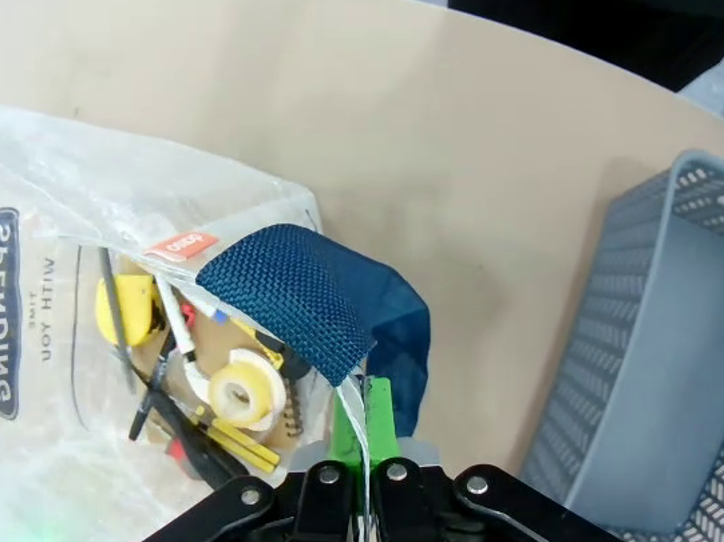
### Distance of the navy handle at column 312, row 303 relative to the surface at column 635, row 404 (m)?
approx 0.320 m

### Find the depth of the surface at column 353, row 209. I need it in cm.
Approximately 36.7 cm.

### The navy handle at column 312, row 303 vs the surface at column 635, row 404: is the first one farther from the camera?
no

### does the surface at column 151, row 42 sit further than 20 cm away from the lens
yes

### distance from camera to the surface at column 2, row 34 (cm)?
The depth is 38.8 cm.

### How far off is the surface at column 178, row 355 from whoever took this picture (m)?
That's 0.348 m.

